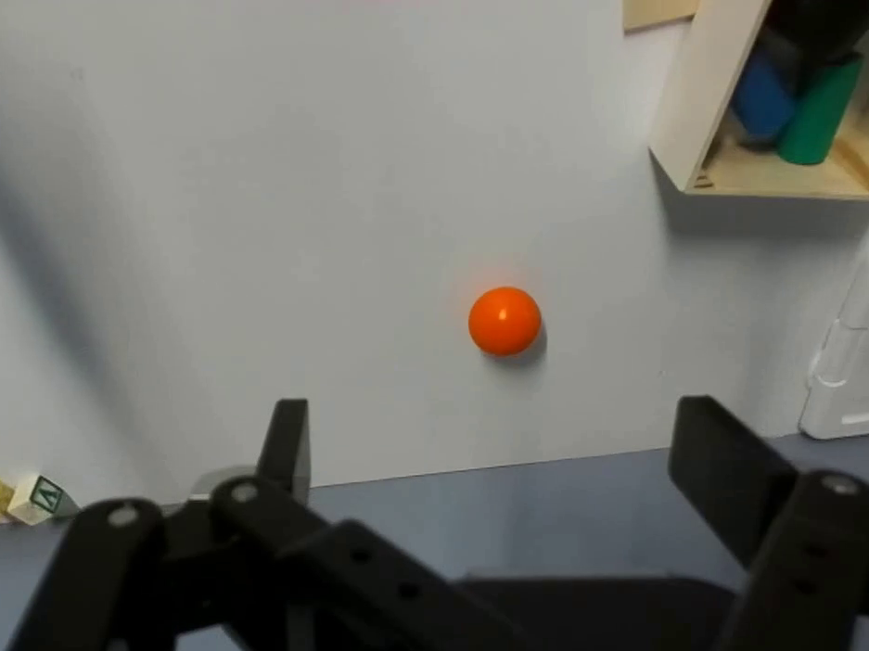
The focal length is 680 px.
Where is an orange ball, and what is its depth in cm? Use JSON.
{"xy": [506, 316], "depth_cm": 47.1}
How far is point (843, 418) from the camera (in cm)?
58.7
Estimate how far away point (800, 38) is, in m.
0.357
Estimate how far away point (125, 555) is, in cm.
9.8
